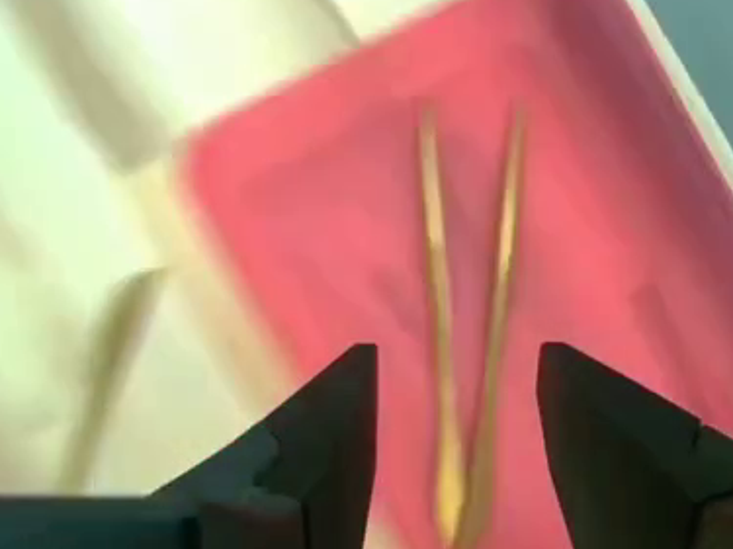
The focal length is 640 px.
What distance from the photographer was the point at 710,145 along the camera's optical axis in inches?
10.29

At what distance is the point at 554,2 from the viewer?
0.928ft

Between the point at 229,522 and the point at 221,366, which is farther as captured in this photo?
the point at 221,366

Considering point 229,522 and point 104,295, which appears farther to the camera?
point 104,295

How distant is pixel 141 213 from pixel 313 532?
9.69 inches

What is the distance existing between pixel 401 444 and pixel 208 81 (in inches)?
7.36

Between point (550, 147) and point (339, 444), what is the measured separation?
0.256 meters

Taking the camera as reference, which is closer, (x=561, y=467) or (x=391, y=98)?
(x=561, y=467)

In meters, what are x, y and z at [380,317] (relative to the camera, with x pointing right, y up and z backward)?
(0.007, -0.020, -0.291)

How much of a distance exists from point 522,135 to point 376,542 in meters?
0.200

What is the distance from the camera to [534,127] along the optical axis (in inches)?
11.70

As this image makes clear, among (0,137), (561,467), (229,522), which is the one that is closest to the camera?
(229,522)

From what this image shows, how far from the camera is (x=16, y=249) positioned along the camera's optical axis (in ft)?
0.921

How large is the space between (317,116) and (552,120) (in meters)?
0.112

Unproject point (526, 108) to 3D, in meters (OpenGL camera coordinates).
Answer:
(0.077, 0.079, -0.297)

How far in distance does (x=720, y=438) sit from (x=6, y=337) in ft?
0.941

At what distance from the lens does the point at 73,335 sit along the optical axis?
11.09 inches

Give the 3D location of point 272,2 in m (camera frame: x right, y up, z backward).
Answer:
(-0.043, 0.125, -0.291)

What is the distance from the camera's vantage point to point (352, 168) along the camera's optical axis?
29.1 cm

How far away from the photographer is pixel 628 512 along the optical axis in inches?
2.77

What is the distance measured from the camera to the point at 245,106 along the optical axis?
0.948 feet

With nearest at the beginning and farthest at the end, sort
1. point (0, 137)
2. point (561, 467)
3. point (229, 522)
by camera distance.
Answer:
point (229, 522)
point (561, 467)
point (0, 137)

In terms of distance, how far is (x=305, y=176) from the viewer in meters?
0.290
